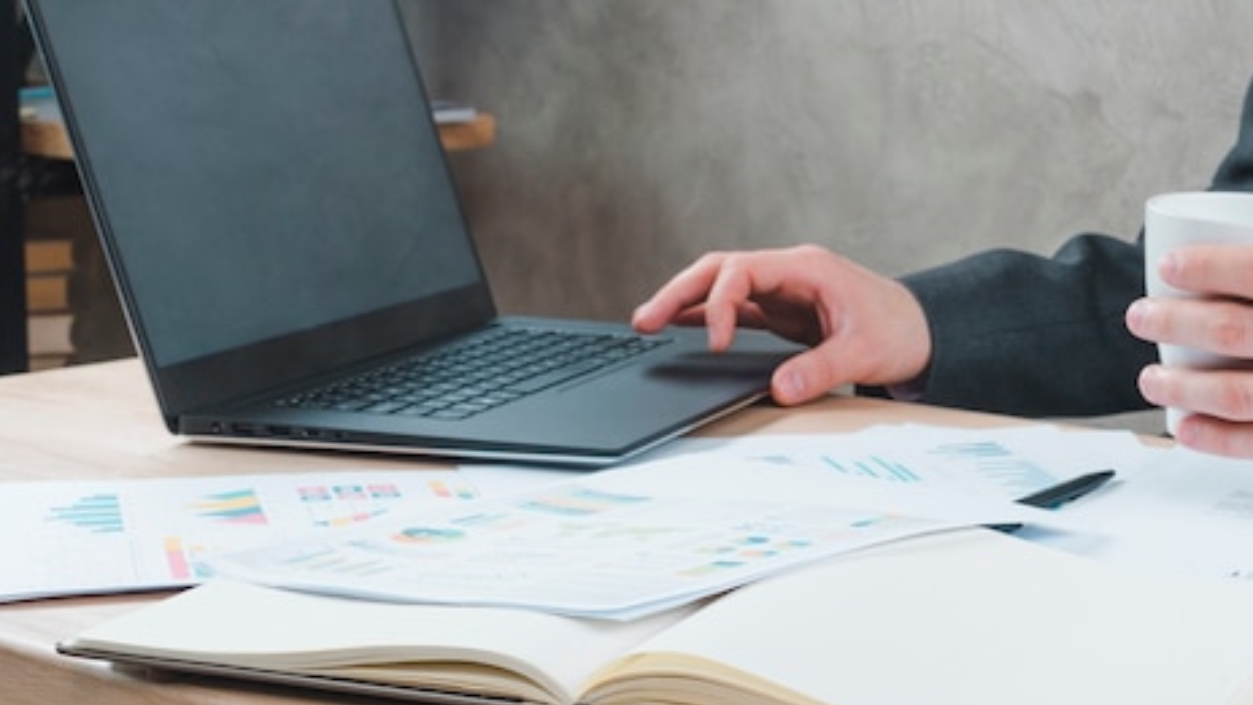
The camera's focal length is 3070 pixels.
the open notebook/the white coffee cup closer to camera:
the open notebook
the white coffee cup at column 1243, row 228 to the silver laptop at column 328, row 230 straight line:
50.5 cm
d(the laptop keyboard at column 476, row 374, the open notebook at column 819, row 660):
46.3 cm
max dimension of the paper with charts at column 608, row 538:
28.2 cm
